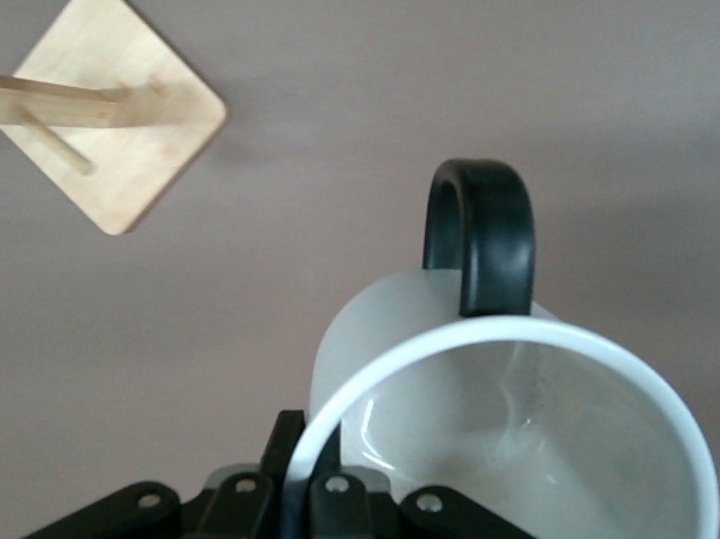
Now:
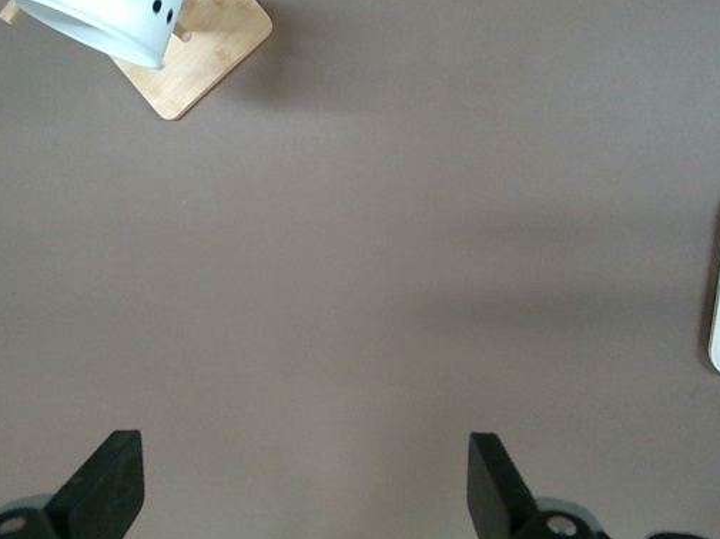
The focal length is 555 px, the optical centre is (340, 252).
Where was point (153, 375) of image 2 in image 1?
hidden
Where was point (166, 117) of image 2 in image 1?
[111, 232]
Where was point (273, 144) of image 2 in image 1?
[243, 254]
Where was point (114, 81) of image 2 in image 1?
[48, 193]
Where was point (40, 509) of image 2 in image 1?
on the gripper
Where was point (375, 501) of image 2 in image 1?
out of view
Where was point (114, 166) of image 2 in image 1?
[60, 291]
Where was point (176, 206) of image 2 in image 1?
[136, 333]
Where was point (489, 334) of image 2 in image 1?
hidden
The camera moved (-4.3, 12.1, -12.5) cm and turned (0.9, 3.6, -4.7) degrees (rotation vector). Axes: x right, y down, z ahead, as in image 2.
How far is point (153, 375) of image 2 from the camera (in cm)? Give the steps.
In image 1: hidden, so can't triangulate
Depth ≈ 67.2 cm
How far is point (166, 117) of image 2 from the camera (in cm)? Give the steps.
In image 1: (111, 232)
Lens distortion: small
Corrected for the turn = (111, 232) rotated by (-0.9, -3.6, 4.7) degrees = (71, 220)
Parallax in y = 220 − 117 = 103 px
Pixels from centre = 220 − 252 = -32 px
Depth = (focal length × move down − pixels from centre × move ahead) ÷ parallax = (555 × 12.1 − (-32) × (-12.5)) ÷ 103 = (6715.5 − 400) ÷ 103 = 6315.5 ÷ 103 = 61.3 cm
